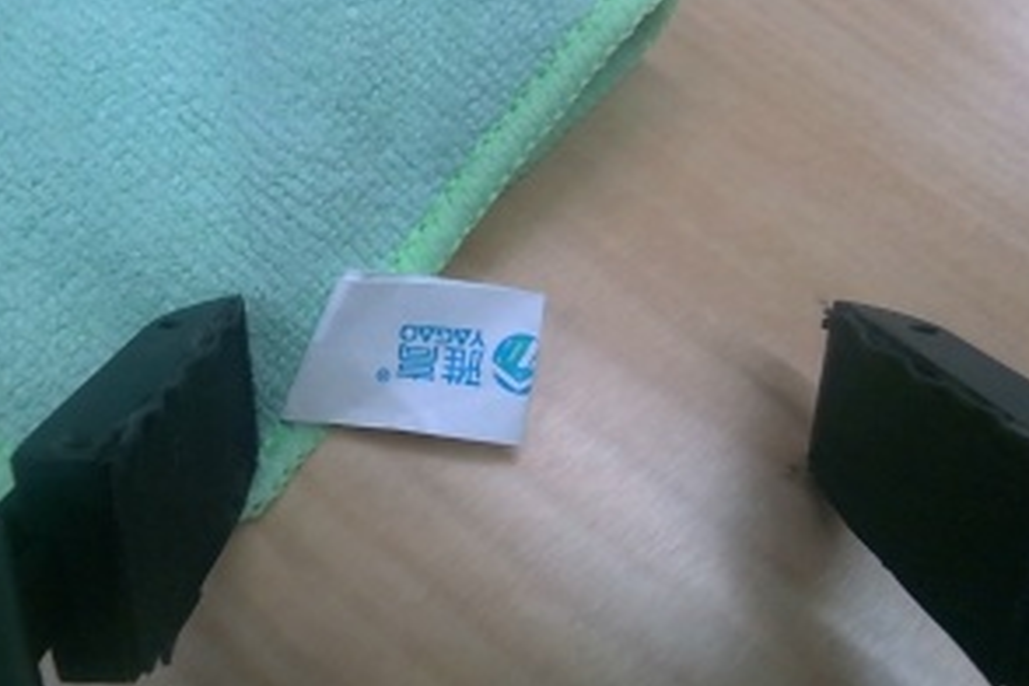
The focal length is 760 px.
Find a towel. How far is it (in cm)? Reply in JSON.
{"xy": [117, 99], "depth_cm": 10.0}
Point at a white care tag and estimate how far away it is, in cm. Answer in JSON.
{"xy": [421, 358], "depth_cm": 10.4}
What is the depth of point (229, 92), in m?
0.10
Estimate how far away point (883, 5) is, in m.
0.13
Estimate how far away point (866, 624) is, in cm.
9.4
